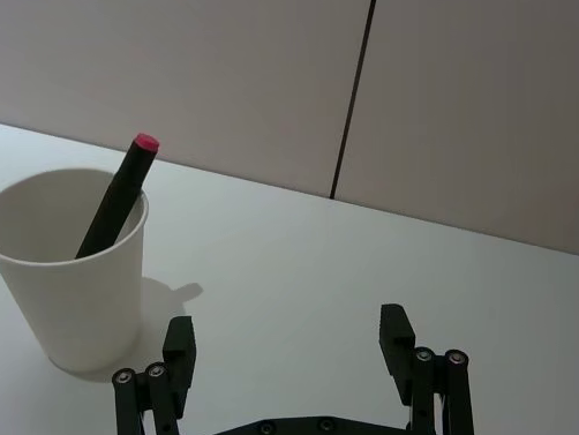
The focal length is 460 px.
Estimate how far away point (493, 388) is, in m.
0.335
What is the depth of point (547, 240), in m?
0.453
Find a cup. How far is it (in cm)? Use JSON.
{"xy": [80, 305], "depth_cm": 26.8}
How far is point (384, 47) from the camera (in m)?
0.390
